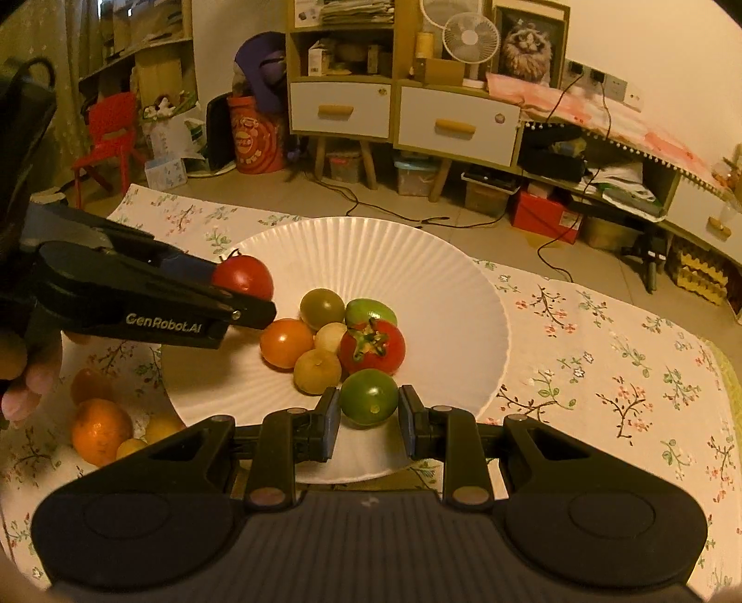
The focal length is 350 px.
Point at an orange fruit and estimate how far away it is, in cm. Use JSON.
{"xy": [101, 426], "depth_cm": 12.0}
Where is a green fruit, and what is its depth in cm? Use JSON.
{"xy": [369, 396], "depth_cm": 11.6}
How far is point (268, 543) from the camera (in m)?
0.04
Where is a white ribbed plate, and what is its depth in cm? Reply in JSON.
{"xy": [449, 311], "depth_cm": 18.1}
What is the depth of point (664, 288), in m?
0.69
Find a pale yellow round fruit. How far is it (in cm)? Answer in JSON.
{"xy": [161, 428], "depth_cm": 12.9}
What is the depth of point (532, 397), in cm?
16.2
